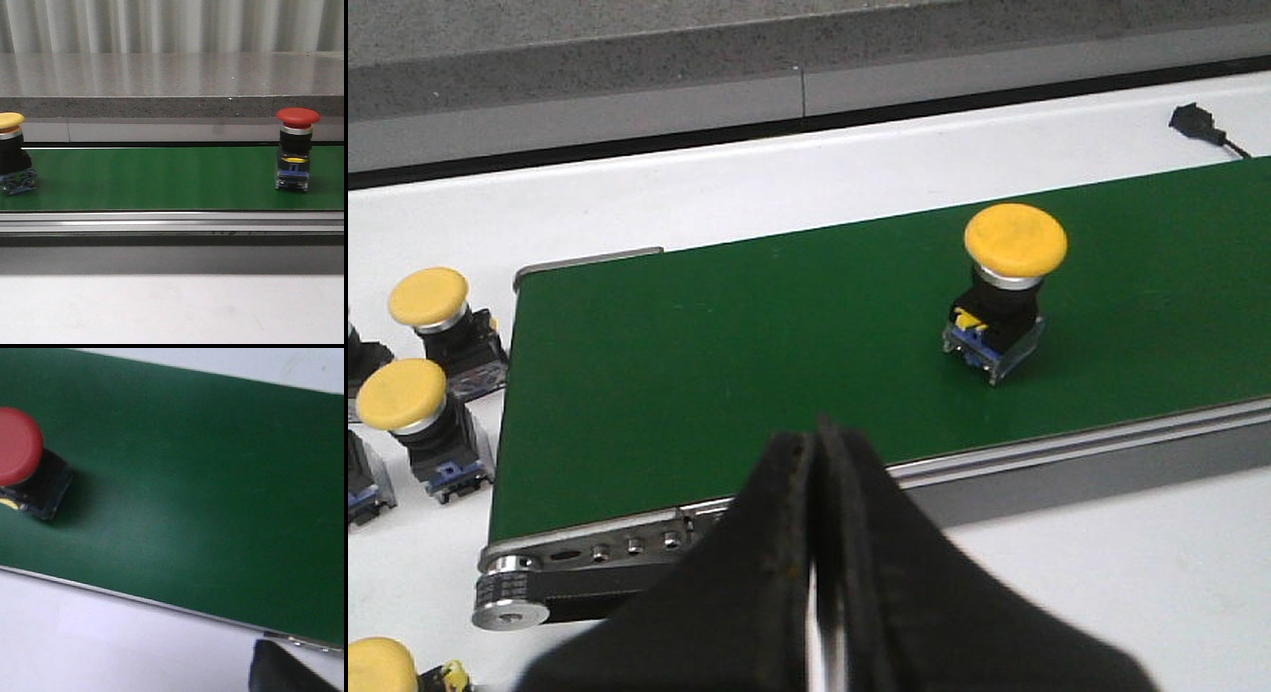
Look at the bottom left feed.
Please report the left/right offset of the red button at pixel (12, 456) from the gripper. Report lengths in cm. Measured left/right from the fingertips, the red button at pixel (12, 456) sits 5.1 centimeters left.
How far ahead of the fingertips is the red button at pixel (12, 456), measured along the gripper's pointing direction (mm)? Along the gripper's pointing direction, the red button at pixel (12, 456) lies ahead of the fingertips by 113 millimeters.
